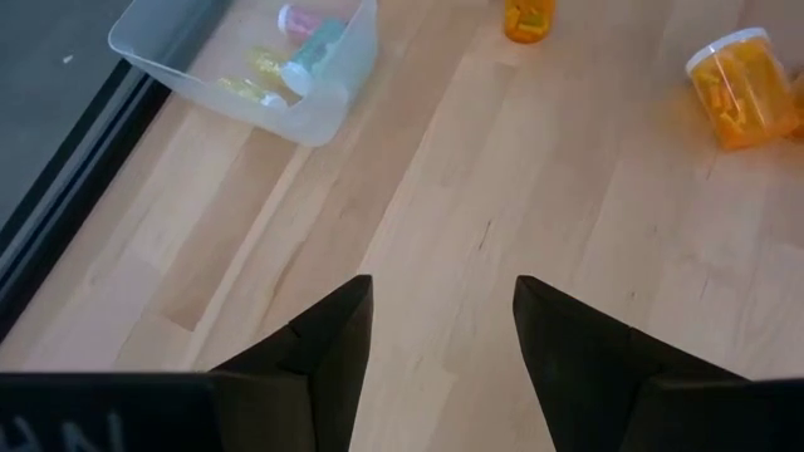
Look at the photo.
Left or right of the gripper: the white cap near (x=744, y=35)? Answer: Right
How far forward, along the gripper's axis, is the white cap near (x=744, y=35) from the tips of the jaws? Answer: 19.3 centimetres
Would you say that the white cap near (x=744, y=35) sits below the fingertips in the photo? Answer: No
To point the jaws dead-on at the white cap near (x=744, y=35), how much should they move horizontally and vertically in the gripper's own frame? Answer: 20.9 centimetres to the right, then 8.5 centimetres up
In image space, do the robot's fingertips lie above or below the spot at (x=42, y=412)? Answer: Above
